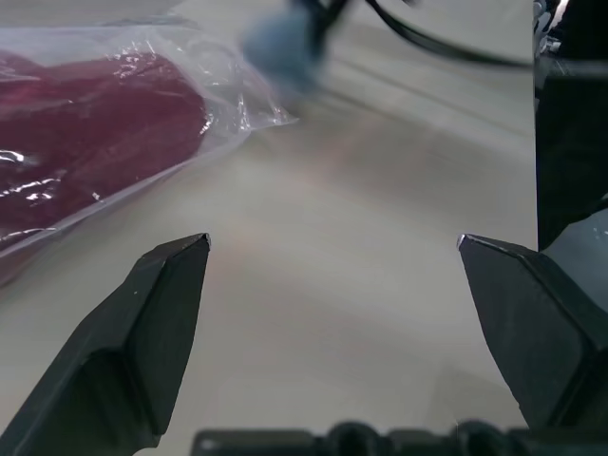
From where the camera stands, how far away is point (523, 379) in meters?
0.073

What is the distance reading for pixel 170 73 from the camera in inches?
8.26

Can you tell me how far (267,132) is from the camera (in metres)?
0.237

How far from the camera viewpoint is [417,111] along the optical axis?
10.98 inches

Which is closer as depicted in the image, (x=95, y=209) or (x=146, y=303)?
(x=146, y=303)

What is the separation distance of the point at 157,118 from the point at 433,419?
0.601ft

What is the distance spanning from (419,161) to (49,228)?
0.679ft

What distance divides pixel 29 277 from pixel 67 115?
0.074 metres

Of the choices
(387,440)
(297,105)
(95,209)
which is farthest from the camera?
(297,105)

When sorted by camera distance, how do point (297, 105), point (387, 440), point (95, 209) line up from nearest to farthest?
1. point (387, 440)
2. point (95, 209)
3. point (297, 105)

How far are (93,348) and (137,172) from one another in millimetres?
143

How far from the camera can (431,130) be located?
0.266m

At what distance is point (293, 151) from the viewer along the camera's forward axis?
23.1cm

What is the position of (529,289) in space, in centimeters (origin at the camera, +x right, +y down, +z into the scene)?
(4.4, 1.2, 7.2)

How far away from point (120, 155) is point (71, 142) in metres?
0.021

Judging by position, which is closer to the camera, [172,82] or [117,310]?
[117,310]

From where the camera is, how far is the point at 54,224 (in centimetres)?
16.2

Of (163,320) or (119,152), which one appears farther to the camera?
(119,152)

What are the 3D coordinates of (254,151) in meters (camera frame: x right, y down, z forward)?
(-0.029, -0.046, 0.226)

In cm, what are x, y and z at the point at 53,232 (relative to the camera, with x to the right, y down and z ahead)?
(-10.9, 0.2, 16.2)

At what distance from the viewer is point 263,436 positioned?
4.9cm

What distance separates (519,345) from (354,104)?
0.229m

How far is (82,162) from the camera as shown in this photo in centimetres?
16.7
